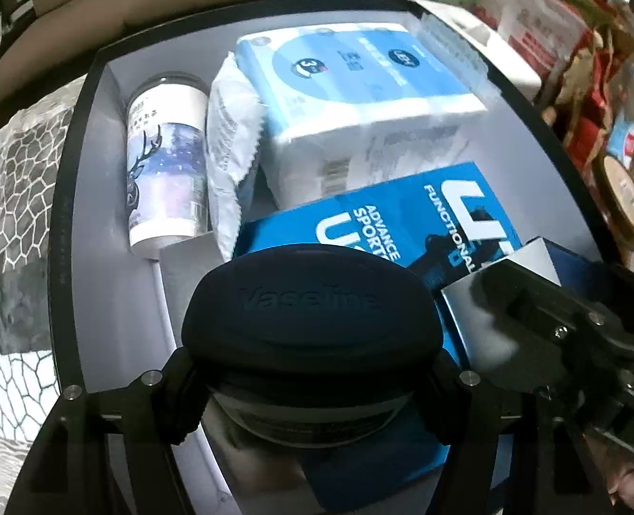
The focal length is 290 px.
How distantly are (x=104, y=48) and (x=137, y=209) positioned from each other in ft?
0.452

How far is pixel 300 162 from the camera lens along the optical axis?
0.526ft

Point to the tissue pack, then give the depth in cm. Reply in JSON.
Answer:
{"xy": [360, 79], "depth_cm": 16.3}

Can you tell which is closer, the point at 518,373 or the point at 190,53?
the point at 518,373

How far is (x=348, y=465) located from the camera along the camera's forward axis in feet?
0.377

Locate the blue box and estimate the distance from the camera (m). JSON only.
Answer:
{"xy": [388, 232], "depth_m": 0.157}

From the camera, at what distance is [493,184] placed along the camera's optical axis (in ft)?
0.617

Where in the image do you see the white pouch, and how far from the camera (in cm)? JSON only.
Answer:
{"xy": [231, 146], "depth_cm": 10.3}

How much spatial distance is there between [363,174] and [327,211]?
2.05 inches

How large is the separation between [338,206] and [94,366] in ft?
0.479

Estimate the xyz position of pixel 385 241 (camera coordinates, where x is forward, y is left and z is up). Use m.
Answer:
(0.155, -0.036, 0.009)

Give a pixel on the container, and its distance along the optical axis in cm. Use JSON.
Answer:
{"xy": [74, 203], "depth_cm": 10.4}

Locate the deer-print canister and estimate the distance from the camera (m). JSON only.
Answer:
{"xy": [167, 165], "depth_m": 0.160}

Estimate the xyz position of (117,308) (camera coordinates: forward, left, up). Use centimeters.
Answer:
(12.7, 10.4, -2.8)

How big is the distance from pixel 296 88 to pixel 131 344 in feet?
0.567

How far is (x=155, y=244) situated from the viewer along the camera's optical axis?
0.513ft

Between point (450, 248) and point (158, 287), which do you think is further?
point (158, 287)

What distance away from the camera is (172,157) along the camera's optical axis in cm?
16.1

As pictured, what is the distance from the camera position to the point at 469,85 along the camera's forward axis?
0.576 ft

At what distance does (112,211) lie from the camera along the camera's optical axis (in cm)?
14.6

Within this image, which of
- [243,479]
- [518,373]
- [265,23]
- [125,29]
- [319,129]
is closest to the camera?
[518,373]

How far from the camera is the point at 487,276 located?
98 mm
